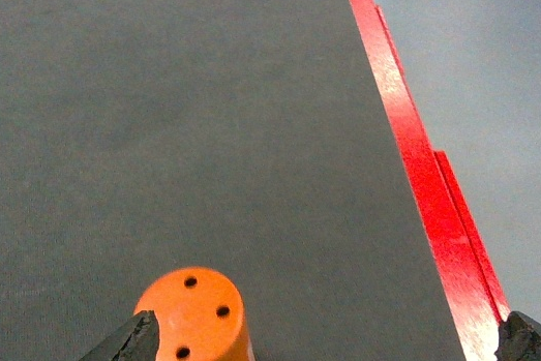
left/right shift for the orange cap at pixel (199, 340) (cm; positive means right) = -4.3
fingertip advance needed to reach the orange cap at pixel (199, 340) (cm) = 4.0
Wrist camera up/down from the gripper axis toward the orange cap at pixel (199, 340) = down
